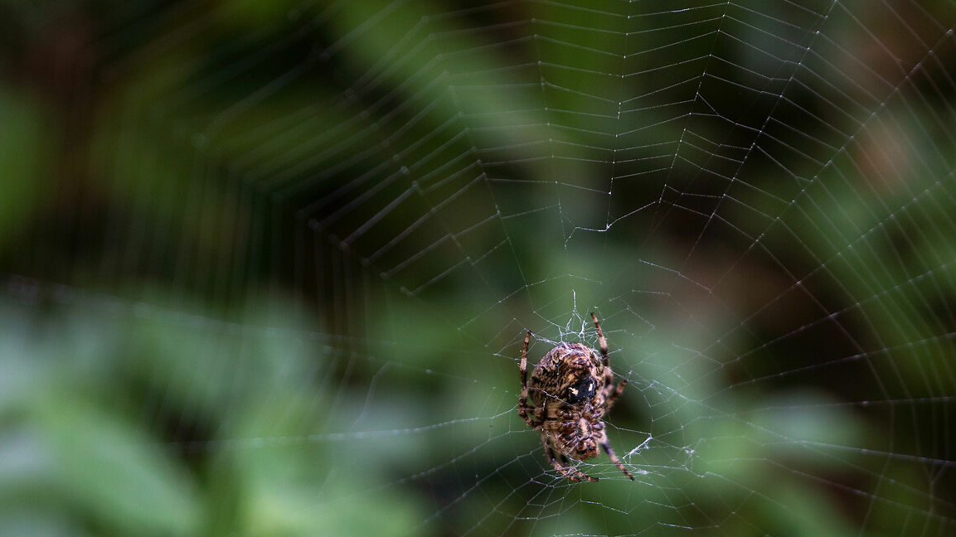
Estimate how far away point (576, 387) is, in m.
0.23
